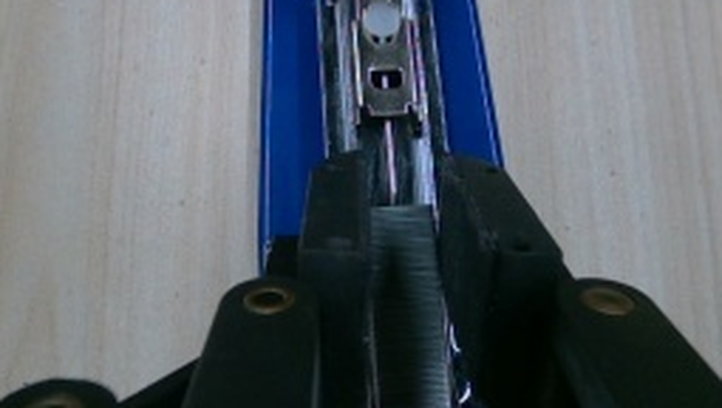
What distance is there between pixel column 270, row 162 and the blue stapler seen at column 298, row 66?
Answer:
about 0.022 m
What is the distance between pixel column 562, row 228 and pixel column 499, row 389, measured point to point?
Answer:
about 0.078 m
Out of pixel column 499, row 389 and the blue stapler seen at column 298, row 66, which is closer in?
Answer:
pixel column 499, row 389
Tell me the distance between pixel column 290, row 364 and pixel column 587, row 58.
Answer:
about 0.124 m
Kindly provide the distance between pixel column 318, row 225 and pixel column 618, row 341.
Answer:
about 0.037 m
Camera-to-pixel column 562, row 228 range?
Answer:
about 0.148 m
